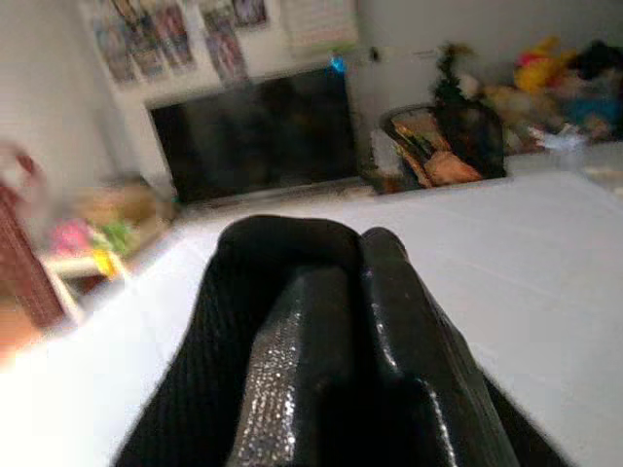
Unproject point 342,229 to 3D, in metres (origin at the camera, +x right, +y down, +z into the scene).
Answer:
(0.007, 0.000, 0.089)

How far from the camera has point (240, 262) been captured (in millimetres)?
77

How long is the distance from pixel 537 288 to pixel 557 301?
27mm

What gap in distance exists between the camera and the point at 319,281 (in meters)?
0.074

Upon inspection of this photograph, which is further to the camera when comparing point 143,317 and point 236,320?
point 143,317

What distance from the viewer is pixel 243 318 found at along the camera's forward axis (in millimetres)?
71

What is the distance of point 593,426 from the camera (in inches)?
10.38

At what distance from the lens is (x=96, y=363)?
435 millimetres

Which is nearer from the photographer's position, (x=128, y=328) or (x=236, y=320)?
(x=236, y=320)

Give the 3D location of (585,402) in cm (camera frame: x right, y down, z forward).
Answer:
(19.3, 12.2, 28.1)

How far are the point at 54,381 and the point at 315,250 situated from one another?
0.461m

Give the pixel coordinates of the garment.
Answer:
[196,390]

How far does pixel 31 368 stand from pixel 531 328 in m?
0.534

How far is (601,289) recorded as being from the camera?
0.402 meters

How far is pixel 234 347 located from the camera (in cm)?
6.7

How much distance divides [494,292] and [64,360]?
1.605ft

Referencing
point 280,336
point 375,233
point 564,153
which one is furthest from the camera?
point 564,153

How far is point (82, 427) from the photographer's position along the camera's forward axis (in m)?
0.344
